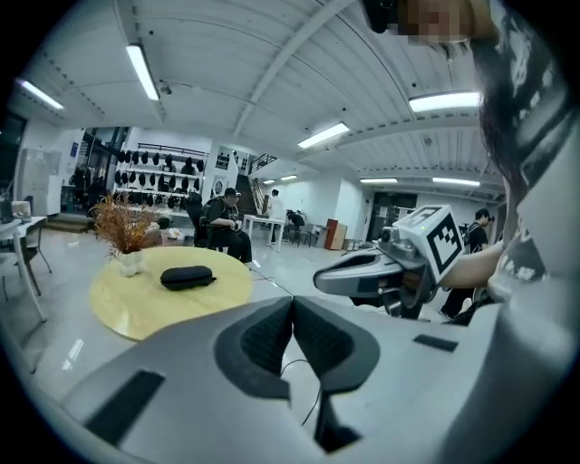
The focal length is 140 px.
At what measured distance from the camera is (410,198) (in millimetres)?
4056

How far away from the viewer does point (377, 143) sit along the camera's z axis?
237.2 cm

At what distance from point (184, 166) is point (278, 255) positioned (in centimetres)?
282.8

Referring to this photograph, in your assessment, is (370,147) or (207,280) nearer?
(207,280)

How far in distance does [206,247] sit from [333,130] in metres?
2.628

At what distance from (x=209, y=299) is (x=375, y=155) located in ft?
13.430

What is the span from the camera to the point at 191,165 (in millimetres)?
2331

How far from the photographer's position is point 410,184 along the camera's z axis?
346.5cm

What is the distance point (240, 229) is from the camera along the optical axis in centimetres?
190.3

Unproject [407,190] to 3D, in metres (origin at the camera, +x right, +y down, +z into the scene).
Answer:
(4.258, -1.437, 3.987)

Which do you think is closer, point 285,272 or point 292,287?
point 292,287

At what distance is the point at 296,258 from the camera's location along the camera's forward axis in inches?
117.63

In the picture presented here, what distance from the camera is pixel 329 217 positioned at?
434.1 cm

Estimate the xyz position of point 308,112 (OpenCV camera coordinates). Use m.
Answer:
(0.318, -2.112, 1.993)

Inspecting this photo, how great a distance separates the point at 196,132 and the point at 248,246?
3.155m

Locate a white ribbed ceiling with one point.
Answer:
(300,62)

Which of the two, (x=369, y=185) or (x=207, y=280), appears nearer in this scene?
(x=207, y=280)

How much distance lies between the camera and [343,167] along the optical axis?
4.019 m
